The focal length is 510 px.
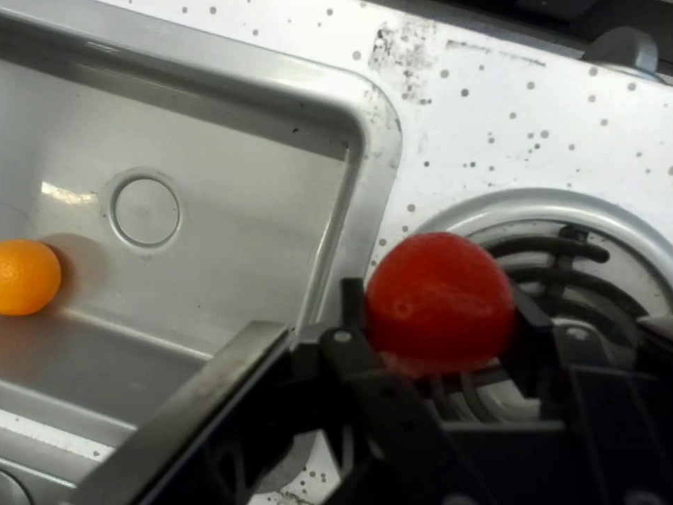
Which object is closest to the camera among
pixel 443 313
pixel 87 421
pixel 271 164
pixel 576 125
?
pixel 443 313

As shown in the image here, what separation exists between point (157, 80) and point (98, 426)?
0.18 m

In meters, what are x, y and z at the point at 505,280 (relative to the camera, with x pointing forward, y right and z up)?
(0.140, 0.046, -0.008)

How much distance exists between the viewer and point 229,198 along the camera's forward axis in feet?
0.95

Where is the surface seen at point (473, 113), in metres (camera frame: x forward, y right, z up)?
(0.205, 0.055, 0.056)

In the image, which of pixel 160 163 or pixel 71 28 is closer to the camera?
pixel 71 28

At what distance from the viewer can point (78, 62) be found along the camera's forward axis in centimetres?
28.6

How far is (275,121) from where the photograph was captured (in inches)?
10.93

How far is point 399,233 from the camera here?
0.22m

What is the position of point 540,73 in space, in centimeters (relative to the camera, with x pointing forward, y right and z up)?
(19.9, 7.9, 7.0)

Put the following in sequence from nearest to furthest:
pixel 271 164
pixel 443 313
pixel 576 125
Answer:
pixel 443 313 < pixel 576 125 < pixel 271 164

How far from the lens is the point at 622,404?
92mm

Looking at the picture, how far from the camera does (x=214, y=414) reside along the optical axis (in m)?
0.10

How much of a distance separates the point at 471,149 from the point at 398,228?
44 mm

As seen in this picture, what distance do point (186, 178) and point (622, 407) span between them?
25.0cm

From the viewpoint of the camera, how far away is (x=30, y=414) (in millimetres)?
240

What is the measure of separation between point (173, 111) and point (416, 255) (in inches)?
7.80

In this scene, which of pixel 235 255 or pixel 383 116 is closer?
pixel 383 116

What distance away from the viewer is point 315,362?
0.12 metres

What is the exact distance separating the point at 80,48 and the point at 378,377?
23.8 cm

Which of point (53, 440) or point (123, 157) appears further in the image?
point (123, 157)

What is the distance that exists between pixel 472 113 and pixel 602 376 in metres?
0.13

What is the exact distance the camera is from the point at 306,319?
0.29m
